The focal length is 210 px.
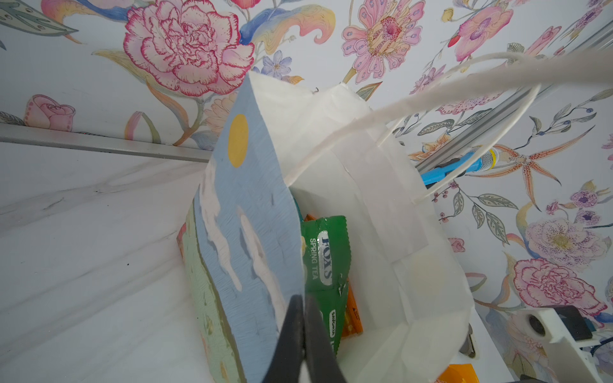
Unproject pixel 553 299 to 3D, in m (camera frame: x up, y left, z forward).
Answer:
(-0.260, -0.613, 0.528)

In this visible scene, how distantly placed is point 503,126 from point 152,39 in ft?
2.710

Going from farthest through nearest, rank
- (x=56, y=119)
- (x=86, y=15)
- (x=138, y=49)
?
1. (x=56, y=119)
2. (x=138, y=49)
3. (x=86, y=15)

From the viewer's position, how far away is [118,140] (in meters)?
0.355

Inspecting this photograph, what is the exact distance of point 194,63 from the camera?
12.28 inches

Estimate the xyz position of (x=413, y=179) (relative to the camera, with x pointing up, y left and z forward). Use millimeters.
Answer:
(6, -102, 200)

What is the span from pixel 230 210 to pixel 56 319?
0.802 feet

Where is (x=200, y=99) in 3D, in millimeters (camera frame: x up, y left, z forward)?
(135, 170, 357)

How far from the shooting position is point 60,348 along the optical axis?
21.0 cm

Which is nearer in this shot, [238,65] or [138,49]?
[138,49]

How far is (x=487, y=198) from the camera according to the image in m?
0.638

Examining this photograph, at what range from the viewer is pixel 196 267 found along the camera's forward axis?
0.225 m

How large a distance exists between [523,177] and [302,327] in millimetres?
781

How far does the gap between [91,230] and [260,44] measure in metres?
0.323

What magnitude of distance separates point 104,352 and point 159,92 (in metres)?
0.313

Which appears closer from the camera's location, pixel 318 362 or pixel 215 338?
pixel 318 362

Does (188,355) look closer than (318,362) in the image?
No

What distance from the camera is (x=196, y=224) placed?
201 millimetres

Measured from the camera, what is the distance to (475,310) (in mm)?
653

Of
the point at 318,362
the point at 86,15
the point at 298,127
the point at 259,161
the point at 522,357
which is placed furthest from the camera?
the point at 522,357

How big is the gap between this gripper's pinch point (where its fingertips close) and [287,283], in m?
0.013

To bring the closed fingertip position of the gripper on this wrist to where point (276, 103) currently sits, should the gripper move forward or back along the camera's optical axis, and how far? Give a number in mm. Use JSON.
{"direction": "forward", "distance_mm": 57}

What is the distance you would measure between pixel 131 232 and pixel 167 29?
9.81 inches

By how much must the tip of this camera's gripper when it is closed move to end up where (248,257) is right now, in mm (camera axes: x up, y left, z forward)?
(11, 32, 33)

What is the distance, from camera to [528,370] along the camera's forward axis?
55.8 centimetres

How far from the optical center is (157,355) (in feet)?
0.790

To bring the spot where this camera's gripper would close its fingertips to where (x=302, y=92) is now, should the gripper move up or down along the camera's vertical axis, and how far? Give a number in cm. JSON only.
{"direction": "up", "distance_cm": 11.7}
